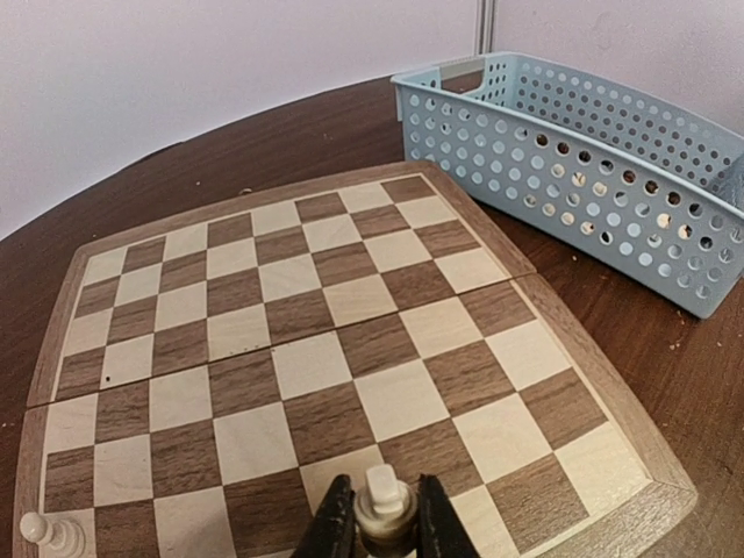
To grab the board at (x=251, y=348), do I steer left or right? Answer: Left
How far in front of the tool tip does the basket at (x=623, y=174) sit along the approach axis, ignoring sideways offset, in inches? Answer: 5.5 in
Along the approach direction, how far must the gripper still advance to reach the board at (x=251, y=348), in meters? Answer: 0.081 m
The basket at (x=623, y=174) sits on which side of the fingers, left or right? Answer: Right
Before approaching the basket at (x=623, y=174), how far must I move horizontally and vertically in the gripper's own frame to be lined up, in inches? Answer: Right 5.4 in, up 2.7 in
